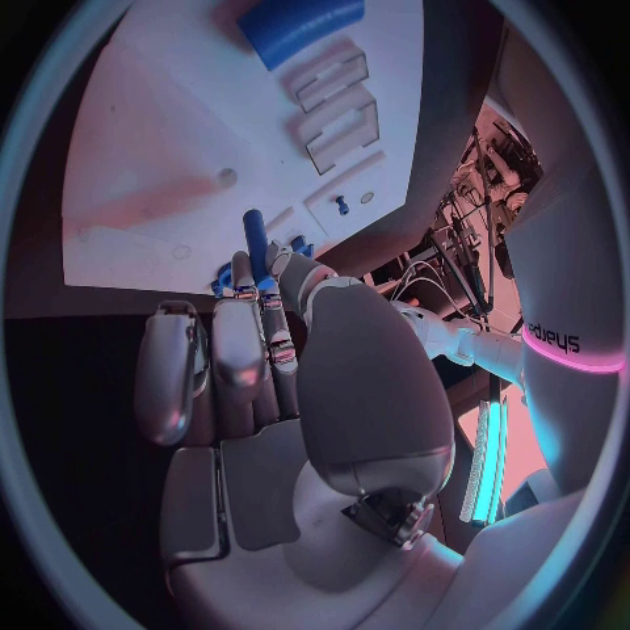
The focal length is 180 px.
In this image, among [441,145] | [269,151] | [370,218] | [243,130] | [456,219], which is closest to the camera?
[243,130]

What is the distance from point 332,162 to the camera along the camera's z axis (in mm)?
147

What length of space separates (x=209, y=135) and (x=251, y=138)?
1.34 inches

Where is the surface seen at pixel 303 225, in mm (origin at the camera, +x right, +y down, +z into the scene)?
(-10, -105, 249)

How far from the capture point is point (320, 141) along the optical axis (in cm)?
12.4

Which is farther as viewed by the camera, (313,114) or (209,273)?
(209,273)

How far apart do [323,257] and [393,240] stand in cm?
24.6

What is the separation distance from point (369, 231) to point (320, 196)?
0.20 metres

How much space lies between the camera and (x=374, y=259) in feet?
1.90

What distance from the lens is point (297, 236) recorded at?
266mm

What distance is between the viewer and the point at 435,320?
33.6 cm

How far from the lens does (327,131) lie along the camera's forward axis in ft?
0.39

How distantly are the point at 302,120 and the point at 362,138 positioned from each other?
58 millimetres

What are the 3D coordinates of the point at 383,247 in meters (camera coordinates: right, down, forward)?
(0.224, -0.164, 0.504)

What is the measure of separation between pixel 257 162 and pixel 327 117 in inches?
2.71

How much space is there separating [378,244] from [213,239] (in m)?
0.42

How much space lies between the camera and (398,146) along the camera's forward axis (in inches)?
6.58

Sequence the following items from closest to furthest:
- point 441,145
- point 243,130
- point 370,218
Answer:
point 243,130
point 441,145
point 370,218

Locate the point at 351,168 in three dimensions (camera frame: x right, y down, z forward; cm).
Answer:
(4.9, -14.0, 18.4)

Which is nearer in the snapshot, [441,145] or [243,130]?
[243,130]

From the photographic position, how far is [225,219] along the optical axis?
179 mm

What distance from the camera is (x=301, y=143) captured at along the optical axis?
135mm

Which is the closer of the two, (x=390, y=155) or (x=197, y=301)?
(x=390, y=155)
